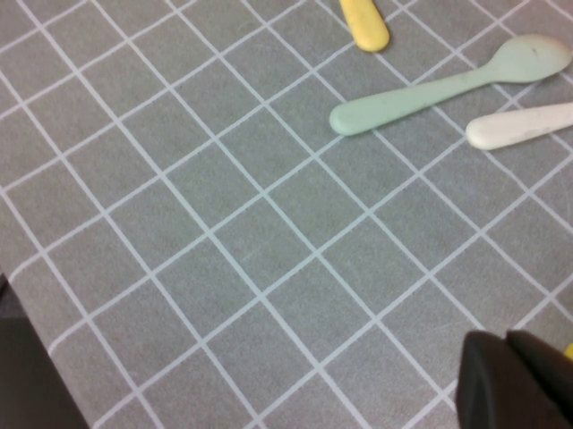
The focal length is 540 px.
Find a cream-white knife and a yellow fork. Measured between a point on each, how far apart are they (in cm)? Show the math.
Cream-white knife: pixel (524, 125), depth: about 32.0 cm
Yellow fork: pixel (363, 22), depth: about 35.6 cm
Offset across the image: about 11.6 cm
Depth offset = 35.6 - 32.0 = 3.6 cm
Distance = sqrt(offset across the image^2 + depth offset^2) = sqrt(11.6^2 + 3.6^2) = 12.1 cm
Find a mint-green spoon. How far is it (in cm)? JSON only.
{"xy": [448, 85], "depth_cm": 33.7}
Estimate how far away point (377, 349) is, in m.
0.283
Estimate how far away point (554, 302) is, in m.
0.289
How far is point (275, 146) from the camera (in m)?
0.330
